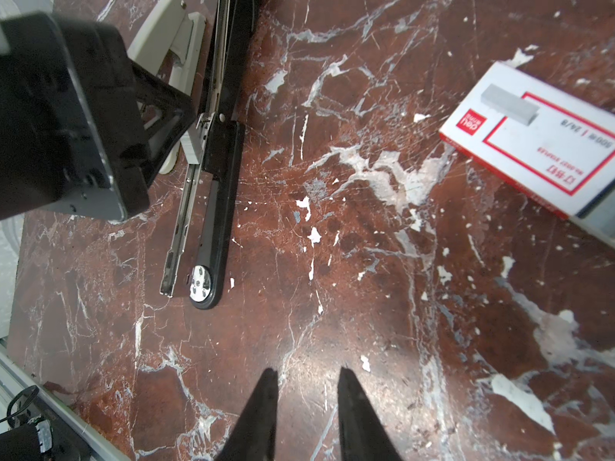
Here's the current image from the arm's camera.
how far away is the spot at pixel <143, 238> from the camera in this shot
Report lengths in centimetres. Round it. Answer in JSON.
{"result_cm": 28}
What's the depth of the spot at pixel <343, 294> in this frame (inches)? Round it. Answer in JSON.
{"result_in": 7}
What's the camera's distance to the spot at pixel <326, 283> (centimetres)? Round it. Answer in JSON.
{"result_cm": 18}
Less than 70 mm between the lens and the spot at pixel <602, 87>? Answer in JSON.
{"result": false}
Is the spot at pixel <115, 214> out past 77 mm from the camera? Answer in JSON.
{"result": true}
